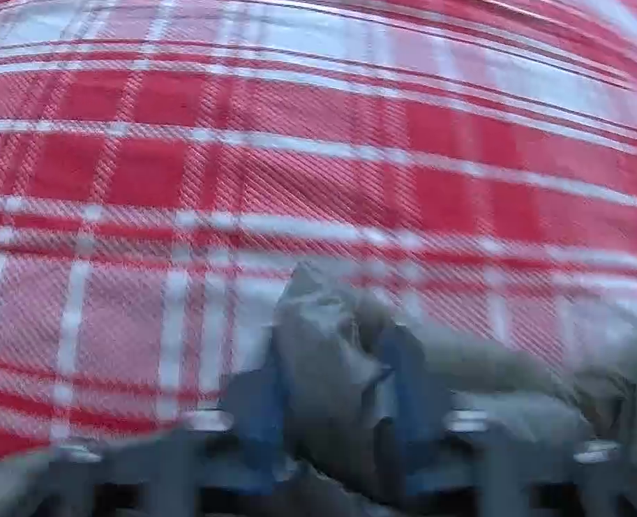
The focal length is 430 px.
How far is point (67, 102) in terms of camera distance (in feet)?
0.517

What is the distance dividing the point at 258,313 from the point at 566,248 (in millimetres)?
134

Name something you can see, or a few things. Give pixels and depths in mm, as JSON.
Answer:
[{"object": "grey padded jacket", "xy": [503, 368], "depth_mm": 141}, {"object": "red plaid bedspread", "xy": [299, 111], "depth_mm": 174}]

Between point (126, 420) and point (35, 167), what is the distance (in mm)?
105

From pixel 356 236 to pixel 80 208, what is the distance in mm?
103

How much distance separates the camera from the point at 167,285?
136mm

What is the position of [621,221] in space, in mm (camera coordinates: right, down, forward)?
(155, -16, 181)

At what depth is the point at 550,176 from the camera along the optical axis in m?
0.183

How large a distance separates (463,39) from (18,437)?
0.926 feet

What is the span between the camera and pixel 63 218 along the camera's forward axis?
0.138 m

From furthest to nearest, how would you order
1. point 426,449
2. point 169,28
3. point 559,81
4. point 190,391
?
point 559,81 > point 169,28 > point 190,391 > point 426,449

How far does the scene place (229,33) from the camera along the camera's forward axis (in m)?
0.188

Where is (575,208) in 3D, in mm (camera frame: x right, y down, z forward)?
(123, -22, 178)

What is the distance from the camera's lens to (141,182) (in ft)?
0.488

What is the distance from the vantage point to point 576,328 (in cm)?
15.4

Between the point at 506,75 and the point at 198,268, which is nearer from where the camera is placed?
the point at 198,268

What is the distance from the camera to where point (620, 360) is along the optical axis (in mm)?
149

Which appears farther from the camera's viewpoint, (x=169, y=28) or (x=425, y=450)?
(x=169, y=28)
